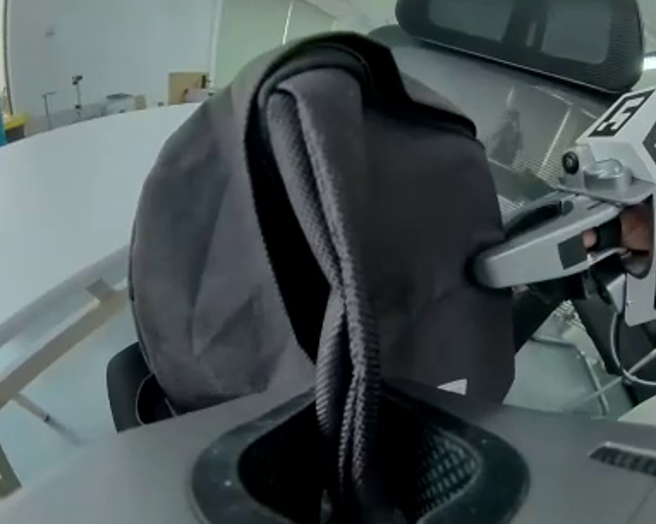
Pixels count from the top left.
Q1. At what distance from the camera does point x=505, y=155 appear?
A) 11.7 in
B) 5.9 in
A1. A

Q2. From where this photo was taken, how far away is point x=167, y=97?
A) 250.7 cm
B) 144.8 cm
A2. A

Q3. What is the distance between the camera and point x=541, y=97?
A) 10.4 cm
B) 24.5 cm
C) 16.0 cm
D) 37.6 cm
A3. B

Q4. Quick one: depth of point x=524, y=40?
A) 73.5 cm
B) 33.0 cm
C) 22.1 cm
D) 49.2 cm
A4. C

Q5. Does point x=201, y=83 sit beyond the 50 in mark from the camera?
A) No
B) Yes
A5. B

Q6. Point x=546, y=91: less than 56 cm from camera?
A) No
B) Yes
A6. B

